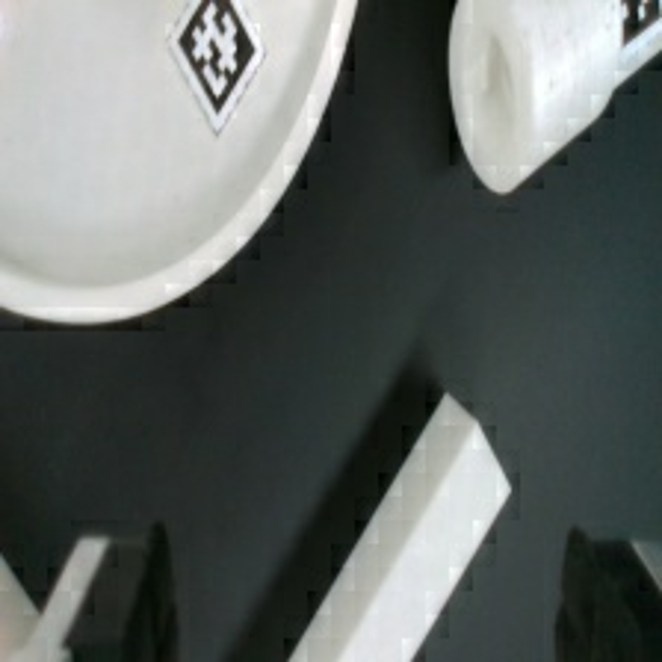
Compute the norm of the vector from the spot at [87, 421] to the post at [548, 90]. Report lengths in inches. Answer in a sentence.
The estimated distance from the post at [548, 90] to the spot at [87, 421] is 6.9 inches.

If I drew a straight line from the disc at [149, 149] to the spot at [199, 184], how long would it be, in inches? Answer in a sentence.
The segment joining the disc at [149, 149] and the spot at [199, 184] has a length of 0.8 inches.

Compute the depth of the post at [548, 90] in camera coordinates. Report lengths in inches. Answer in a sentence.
The camera sees the post at [548, 90] at a depth of 5.9 inches.

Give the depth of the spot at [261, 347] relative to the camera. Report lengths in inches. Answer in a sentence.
Relative to the camera, the spot at [261, 347] sits at a depth of 7.2 inches.

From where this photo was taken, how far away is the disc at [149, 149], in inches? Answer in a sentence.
Measured from the camera, the disc at [149, 149] is 6.7 inches away.

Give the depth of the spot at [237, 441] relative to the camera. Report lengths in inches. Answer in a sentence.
The spot at [237, 441] appears at a camera distance of 7.3 inches.

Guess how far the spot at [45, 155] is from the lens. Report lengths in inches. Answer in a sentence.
Seen from the camera, the spot at [45, 155] lies at a depth of 6.5 inches.

